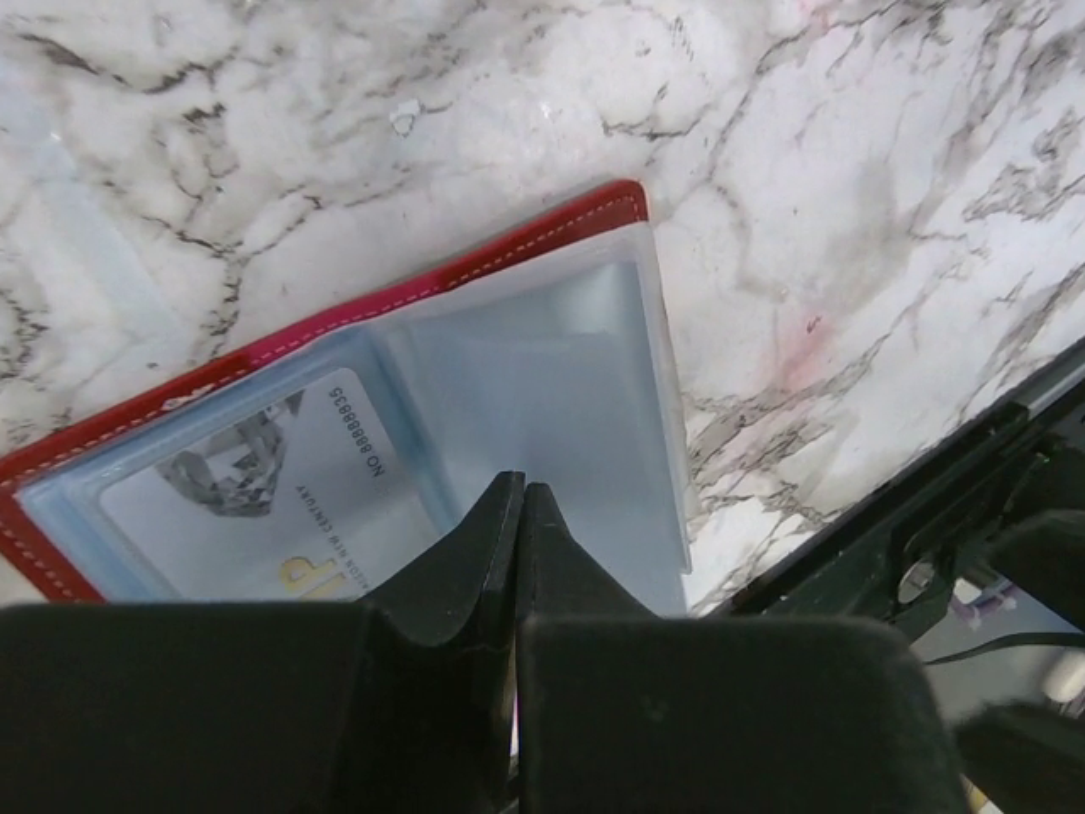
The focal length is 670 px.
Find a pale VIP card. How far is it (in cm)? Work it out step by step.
Location: (292, 504)
Endpoints: (162, 578), (396, 456)
Size in pixels = √((396 - 162)² + (578 - 456)²) = 264 px
True size ≈ 5.4 cm
Depth = focal length × true size / size in pixels = 670 × 5.4 / 264 = 13.7 cm
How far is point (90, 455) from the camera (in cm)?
12.6
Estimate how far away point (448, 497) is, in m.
0.169
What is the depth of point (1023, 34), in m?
0.223
